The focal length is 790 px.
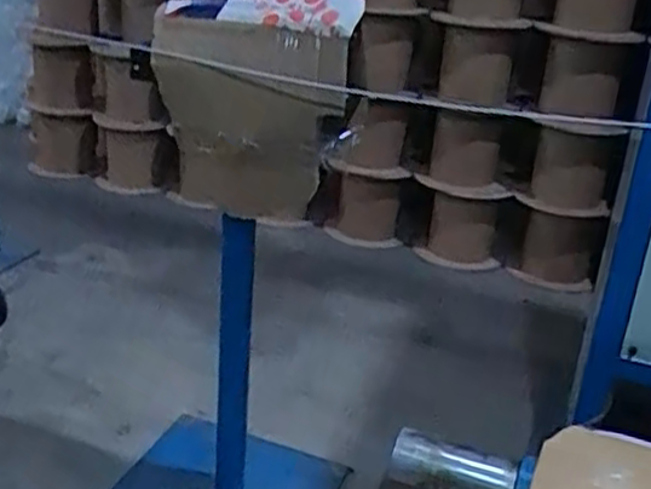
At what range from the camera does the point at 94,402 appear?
6.686 feet

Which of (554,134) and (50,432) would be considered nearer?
(50,432)

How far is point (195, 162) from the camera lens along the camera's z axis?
4.651 ft

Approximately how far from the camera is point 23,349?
89.66 inches

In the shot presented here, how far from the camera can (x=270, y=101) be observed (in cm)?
129.7

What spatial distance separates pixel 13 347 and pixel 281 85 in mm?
1402

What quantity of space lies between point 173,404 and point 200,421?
12.5 centimetres

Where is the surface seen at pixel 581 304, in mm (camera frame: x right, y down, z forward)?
(890, 208, 2764)

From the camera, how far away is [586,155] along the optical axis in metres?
2.793

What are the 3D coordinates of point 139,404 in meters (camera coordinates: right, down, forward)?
(-0.479, 0.414, 2.018)

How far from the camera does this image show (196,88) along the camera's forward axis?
1281mm

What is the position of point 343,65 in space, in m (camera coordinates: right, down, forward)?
(0.027, -0.277, 1.220)

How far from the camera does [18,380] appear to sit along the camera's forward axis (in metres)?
2.122

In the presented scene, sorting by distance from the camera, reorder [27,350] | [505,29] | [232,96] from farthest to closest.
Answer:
[505,29] > [27,350] > [232,96]

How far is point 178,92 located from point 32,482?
105.0 centimetres

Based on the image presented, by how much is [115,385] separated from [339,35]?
1272 mm

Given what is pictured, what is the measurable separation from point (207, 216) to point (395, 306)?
0.765 metres

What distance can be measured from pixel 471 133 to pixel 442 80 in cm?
23.0

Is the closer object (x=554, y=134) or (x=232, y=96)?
(x=232, y=96)

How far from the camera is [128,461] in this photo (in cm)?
184.1

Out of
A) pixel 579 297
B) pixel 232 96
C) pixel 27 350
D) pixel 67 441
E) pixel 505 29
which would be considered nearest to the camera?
pixel 232 96

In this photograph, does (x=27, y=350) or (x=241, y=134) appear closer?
(x=241, y=134)

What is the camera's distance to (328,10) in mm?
1187
